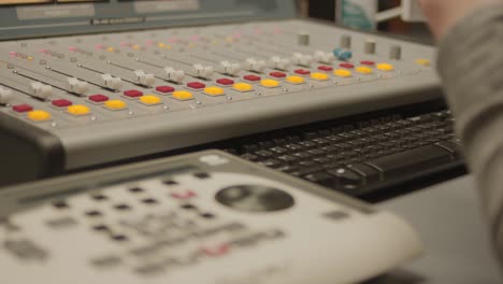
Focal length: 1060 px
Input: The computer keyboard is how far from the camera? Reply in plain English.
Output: The estimated depth of the computer keyboard from the camera is 1.30 metres.
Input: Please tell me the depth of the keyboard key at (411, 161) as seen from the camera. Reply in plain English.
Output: The keyboard key at (411, 161) is at a depth of 1.27 metres.
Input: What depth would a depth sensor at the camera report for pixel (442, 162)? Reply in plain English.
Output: The distance between the lens and pixel (442, 162) is 1.29 metres.
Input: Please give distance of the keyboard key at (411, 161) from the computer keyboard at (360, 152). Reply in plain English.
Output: The direct distance between the keyboard key at (411, 161) and the computer keyboard at (360, 152) works out to 0.07 metres.
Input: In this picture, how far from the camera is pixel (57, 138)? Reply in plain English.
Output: Seen from the camera, pixel (57, 138) lies at a depth of 1.17 metres.
